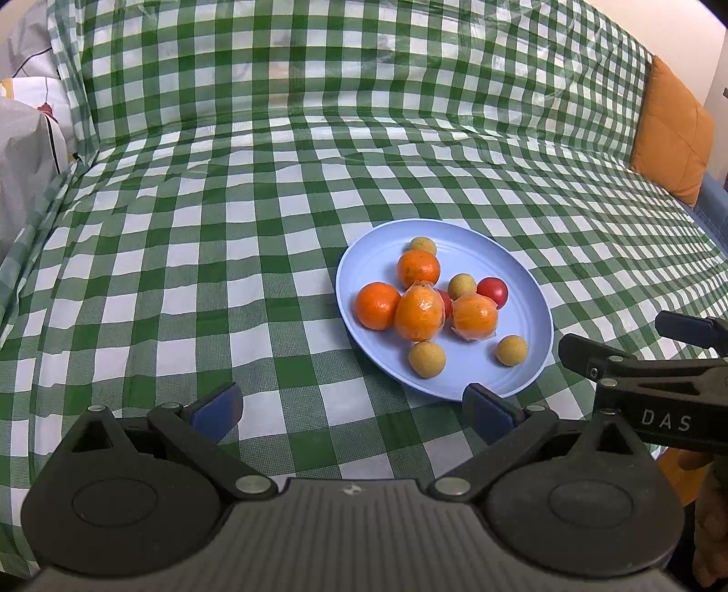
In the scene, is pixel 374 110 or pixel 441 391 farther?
pixel 374 110

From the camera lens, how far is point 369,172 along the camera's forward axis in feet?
1.407

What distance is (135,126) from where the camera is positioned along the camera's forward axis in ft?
1.393

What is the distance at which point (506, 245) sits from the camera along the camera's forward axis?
0.387 metres

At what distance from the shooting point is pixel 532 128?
2.058 ft

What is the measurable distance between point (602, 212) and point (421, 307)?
1.734 feet

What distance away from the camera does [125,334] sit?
239 millimetres

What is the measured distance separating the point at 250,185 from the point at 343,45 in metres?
0.324

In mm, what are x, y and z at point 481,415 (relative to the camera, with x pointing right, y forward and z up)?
(47, 115, -41)

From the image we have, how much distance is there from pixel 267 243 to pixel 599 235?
491mm

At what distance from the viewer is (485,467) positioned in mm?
64

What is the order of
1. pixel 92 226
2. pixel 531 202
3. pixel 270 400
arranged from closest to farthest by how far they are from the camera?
pixel 270 400
pixel 92 226
pixel 531 202

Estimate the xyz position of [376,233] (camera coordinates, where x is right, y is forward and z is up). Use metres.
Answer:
(0.021, 0.324, 0.068)

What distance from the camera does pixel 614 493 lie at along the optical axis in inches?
1.77

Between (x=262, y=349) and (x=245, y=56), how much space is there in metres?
0.484

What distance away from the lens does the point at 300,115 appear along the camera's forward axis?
513 mm

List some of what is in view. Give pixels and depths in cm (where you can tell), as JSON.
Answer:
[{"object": "light blue plate", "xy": [523, 364], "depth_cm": 26.3}, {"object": "orange cushion", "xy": [673, 132]}, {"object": "green checked cloth", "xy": [227, 227], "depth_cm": 34.1}]

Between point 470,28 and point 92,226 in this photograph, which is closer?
point 92,226
